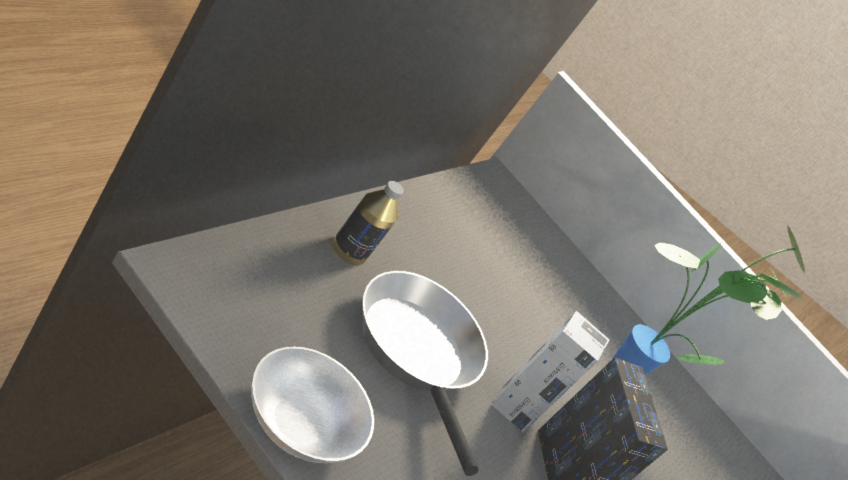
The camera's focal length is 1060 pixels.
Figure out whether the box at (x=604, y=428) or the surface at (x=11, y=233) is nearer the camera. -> Going with the box at (x=604, y=428).
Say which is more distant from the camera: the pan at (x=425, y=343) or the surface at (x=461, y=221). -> The farther one is the surface at (x=461, y=221).
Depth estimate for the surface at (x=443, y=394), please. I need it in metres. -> It's roughly 1.66 metres from the lens.
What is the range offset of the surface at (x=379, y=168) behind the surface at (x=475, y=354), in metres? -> Approximately 0.30 metres.
